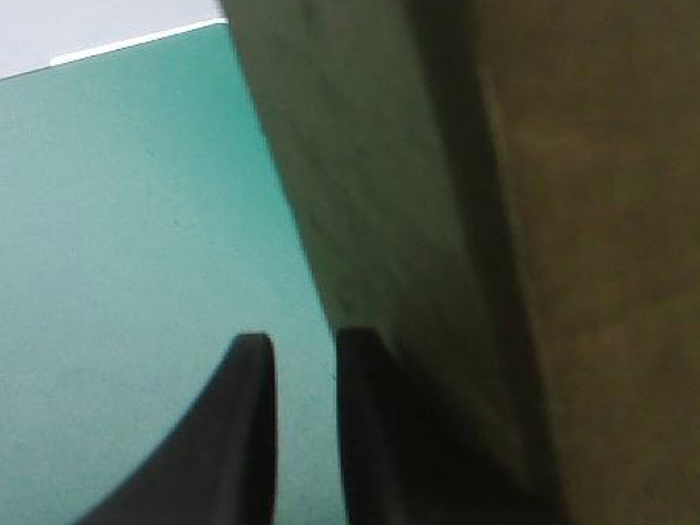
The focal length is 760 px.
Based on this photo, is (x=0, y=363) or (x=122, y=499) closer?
(x=122, y=499)

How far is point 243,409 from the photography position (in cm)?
9.3

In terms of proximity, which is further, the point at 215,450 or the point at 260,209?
the point at 260,209

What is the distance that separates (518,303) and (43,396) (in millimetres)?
450

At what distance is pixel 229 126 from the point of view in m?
0.75

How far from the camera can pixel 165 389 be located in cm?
50.2

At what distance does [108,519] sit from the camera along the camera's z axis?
0.234 feet

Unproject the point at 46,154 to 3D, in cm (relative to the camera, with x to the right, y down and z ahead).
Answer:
(-25.3, -9.0, 61.6)

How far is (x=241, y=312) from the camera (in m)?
0.57

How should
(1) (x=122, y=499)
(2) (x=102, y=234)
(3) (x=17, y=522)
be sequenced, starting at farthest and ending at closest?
(2) (x=102, y=234) → (3) (x=17, y=522) → (1) (x=122, y=499)

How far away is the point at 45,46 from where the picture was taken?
0.71 metres

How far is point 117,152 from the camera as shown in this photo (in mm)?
654

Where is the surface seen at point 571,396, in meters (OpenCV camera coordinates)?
(0.022, 0.013, 0.079)

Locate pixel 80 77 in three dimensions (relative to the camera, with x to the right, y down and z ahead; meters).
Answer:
(-0.262, -0.180, 0.712)

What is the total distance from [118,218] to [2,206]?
8.7 cm

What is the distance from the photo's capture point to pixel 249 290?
591 mm

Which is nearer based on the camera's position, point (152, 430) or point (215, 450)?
point (215, 450)

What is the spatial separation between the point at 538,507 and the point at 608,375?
15 mm

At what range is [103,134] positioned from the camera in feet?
2.18

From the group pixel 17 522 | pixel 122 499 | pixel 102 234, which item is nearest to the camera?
pixel 122 499

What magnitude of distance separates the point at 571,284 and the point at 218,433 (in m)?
0.04

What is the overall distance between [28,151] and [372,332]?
22.53 inches
